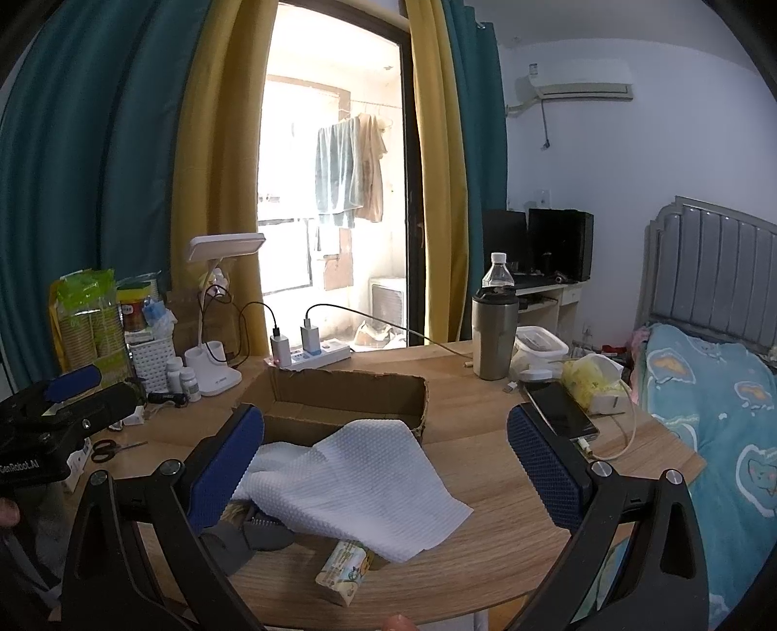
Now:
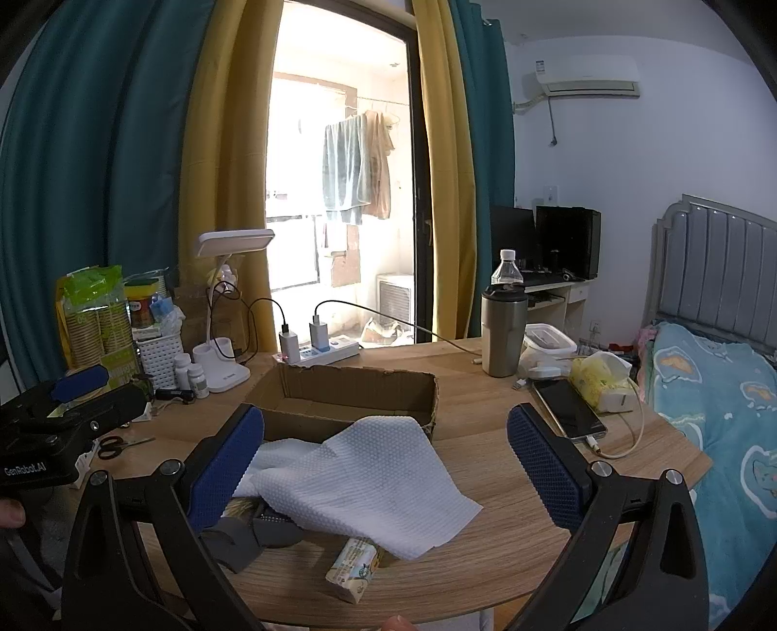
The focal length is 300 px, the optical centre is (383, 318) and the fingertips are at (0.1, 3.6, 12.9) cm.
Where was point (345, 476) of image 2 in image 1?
[335, 480]
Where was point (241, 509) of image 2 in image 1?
[232, 512]
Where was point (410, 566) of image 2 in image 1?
[400, 569]
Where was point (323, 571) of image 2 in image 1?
[313, 574]
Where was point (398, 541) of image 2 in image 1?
[388, 544]
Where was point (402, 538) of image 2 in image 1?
[392, 541]
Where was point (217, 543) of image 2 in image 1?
[211, 545]
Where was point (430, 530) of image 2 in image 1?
[419, 534]
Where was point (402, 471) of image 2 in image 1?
[391, 475]
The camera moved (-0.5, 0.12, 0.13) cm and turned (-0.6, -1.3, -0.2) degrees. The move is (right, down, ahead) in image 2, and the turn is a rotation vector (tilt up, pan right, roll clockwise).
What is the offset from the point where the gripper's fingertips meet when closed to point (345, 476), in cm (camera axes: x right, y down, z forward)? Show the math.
Match in image 1: (335, 480)
Lens distortion: too large to triangulate
Estimated depth ~ 27.1 cm
Right of the camera ~ -3.9 cm
Down from the camera ~ 16.0 cm
From the fingertips = (right, down, depth) - fingertips = (-3.9, 16.0, 27.1) - (0.1, 3.6, 12.9) = (-4.0, 12.4, 14.2) cm
Between the fingers? no
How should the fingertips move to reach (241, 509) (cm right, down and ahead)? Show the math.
Match in image 1: (232, 512)
Lens distortion: too large to triangulate
Estimated depth ~ 23.2 cm
Right of the camera ~ -14.4 cm
Down from the camera ~ 19.3 cm
From the fingertips = (right, down, depth) - fingertips = (-14.4, 19.3, 23.2) - (0.1, 3.6, 12.9) = (-14.5, 15.7, 10.3) cm
Between the fingers? no
